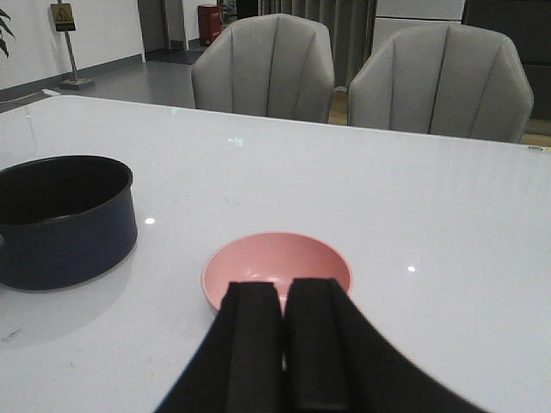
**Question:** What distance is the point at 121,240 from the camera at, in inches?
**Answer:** 18.8in.

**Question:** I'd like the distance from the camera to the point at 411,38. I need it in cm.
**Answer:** Roughly 122.9cm.

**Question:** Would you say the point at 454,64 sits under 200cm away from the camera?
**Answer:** yes

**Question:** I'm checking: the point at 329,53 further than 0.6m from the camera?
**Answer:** yes

